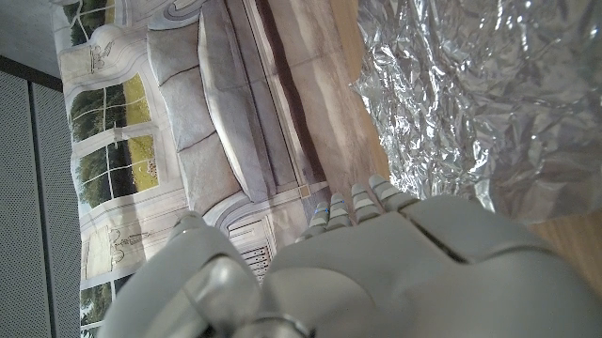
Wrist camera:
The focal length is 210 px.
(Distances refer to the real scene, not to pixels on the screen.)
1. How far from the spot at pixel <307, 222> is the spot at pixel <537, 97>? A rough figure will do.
427 millimeters
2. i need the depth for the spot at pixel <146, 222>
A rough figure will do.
579 millimeters
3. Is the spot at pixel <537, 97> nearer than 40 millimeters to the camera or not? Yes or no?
no
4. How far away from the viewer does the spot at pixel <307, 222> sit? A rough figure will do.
497 millimeters
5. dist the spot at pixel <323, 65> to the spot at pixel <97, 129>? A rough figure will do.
671 millimeters
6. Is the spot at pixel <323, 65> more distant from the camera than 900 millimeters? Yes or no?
no
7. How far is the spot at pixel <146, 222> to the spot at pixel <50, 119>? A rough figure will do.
1179 millimeters
